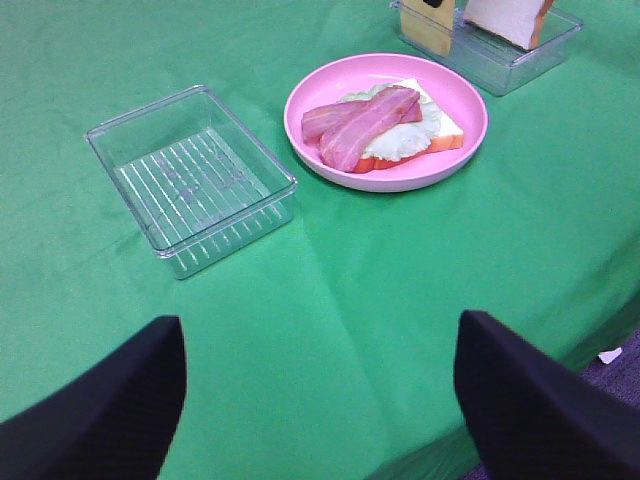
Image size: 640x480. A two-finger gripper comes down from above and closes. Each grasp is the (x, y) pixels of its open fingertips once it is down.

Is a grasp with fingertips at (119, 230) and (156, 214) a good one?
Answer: Yes

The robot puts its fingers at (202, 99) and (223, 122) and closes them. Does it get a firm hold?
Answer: No

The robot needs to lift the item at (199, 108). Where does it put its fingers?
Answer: [[237, 179], [299, 166]]

